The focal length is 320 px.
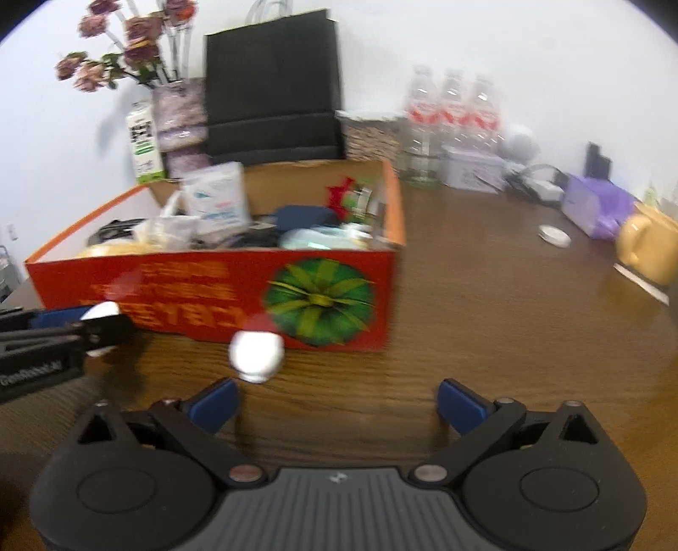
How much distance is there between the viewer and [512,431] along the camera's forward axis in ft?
0.24

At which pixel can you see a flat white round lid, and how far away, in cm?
(554,236), 31.8 cm

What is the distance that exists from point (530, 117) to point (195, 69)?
748mm

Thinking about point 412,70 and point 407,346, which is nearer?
point 407,346

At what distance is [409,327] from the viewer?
211 millimetres

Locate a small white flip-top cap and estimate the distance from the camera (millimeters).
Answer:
(257, 355), 176 millimeters

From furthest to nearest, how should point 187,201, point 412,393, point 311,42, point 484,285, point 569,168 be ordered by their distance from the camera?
point 569,168
point 311,42
point 187,201
point 484,285
point 412,393

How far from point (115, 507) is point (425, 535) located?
0.173 ft

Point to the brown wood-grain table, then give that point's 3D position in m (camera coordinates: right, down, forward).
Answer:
(487, 305), at (0.115, 0.000, 0.227)

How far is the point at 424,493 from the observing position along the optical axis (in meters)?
0.05

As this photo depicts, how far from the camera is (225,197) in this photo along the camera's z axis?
0.974ft

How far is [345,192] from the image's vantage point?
0.30 meters

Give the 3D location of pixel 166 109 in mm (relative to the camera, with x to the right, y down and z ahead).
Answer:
(-350, -396, 472)

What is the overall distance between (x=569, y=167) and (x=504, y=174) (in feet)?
0.80

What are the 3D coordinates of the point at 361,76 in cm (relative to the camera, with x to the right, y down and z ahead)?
(4.3, -46.5, 51.2)

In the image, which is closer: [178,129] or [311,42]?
[311,42]

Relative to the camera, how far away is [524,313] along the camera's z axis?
217 mm

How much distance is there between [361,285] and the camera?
15.8 centimetres

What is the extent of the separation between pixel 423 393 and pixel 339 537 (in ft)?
0.45

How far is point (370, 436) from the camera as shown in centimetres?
14.7
